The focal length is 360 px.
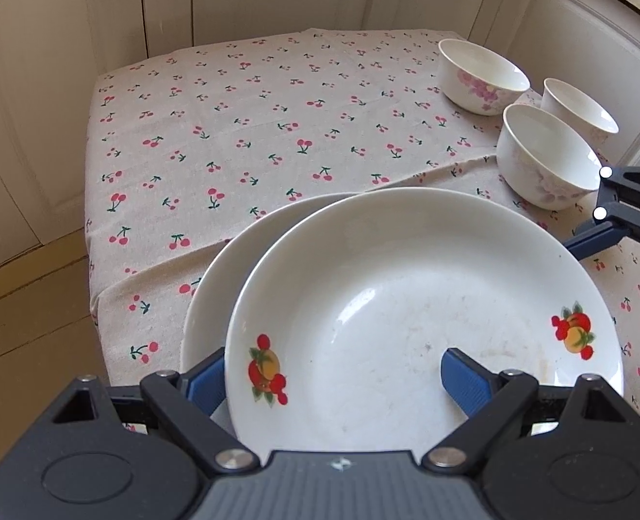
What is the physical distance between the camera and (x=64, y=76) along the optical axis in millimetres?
451

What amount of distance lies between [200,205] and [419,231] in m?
0.14

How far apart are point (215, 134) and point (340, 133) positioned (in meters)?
0.10

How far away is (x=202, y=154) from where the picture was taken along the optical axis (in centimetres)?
26.1

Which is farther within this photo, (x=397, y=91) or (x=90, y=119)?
(x=397, y=91)

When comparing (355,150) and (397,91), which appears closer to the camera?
(355,150)

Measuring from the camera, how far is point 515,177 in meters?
0.26

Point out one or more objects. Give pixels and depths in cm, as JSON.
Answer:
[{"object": "top plate", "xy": [423, 310], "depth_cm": 17.1}]

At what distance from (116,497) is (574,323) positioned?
0.19 m

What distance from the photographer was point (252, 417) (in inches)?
4.93

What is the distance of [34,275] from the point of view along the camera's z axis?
0.72 metres

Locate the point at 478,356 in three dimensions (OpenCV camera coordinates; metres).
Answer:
(0.076, 0.047, 0.158)

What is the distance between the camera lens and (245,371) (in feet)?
0.44

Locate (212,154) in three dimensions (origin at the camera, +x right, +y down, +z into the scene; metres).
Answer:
(-0.083, -0.082, 0.263)

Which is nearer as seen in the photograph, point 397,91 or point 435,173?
point 435,173

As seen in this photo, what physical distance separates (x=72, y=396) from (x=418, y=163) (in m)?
0.28

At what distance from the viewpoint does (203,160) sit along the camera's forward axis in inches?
10.16

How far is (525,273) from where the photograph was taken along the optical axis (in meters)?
0.17
